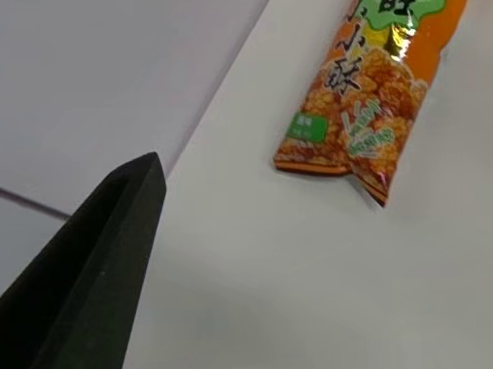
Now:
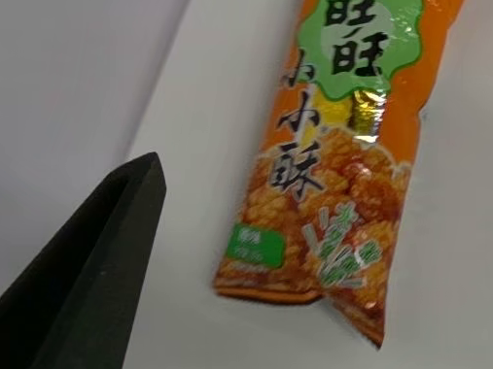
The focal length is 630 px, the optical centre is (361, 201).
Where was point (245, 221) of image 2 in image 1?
[303, 111]
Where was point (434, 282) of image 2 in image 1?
[433, 173]
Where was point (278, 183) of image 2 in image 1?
[329, 84]
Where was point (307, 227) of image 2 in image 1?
[344, 114]
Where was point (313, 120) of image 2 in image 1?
[360, 43]
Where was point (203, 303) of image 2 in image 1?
[263, 176]
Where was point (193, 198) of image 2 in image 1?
[271, 105]
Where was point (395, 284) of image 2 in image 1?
[405, 173]
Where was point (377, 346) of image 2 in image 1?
[382, 205]
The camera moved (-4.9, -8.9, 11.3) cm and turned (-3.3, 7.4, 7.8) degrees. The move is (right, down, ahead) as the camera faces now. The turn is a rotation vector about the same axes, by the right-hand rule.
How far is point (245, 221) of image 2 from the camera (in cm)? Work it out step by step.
In image 1: (303, 111)
Lens distortion: small
Corrected for the turn = (303, 111) rotated by (3.3, -7.4, -7.8) degrees = (204, 86)
Parallax in y = 86 − 221 = -135 px
Pixels from centre = 86 − 201 = -115 px
Depth = (focal length × move down − pixels from centre × move ahead) ÷ parallax = (630 × (-8.9) − (-115) × 11.3) ÷ (-135) = (-5607 − (-1299.5)) ÷ (-135) = -4307.5 ÷ (-135) = 31.9 cm
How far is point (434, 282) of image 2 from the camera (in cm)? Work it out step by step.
In image 1: (433, 173)
Lens distortion: small
Corrected for the turn = (433, 173) rotated by (3.3, -7.4, -7.8) degrees = (345, 133)
Parallax in y = 133 − 282 = -149 px
Pixels from centre = 133 − 201 = -68 px
Depth = (focal length × move down − pixels from centre × move ahead) ÷ parallax = (630 × (-8.9) − (-68) × 11.3) ÷ (-149) = (-5607 − (-768.4)) ÷ (-149) = -4838.6 ÷ (-149) = 32.5 cm
